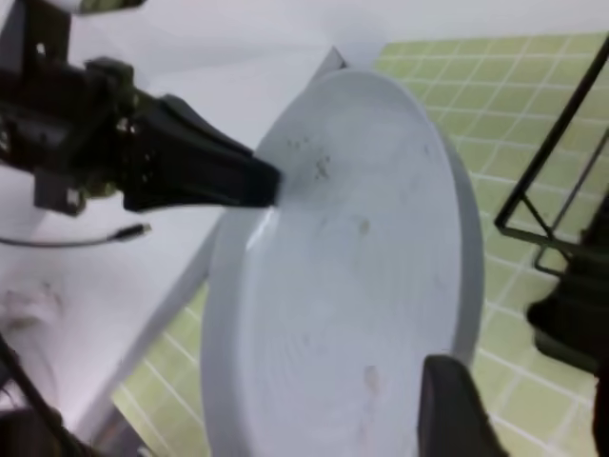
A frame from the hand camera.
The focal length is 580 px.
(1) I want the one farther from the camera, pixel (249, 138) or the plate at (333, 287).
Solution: pixel (249, 138)
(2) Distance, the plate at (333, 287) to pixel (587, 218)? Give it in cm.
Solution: 31.3 centimeters
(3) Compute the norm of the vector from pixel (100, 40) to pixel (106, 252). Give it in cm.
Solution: 56.1 centimeters
